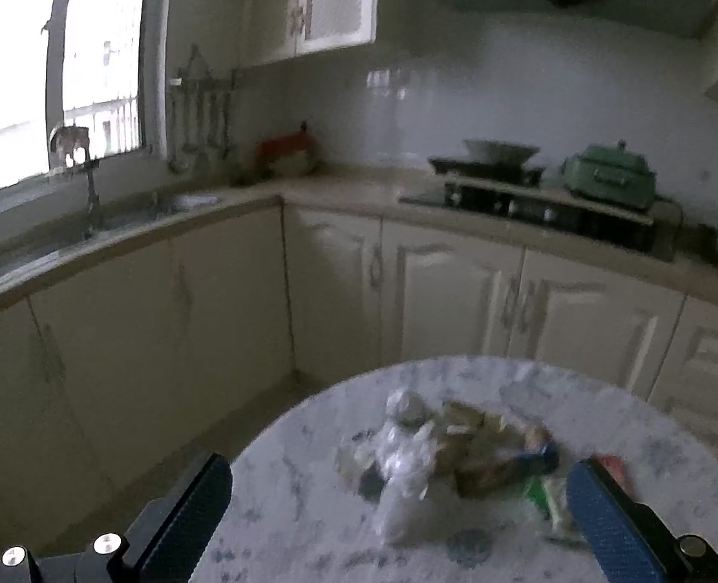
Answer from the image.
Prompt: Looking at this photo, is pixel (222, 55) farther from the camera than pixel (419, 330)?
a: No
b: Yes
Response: b

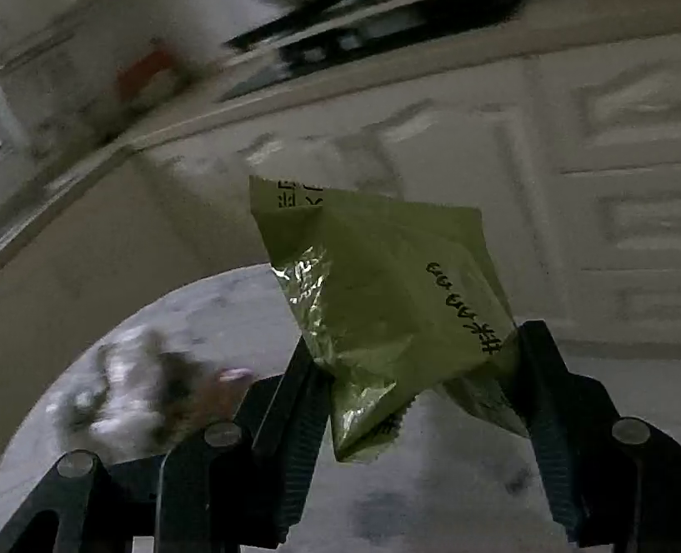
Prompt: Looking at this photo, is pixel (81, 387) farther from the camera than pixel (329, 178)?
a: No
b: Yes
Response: a

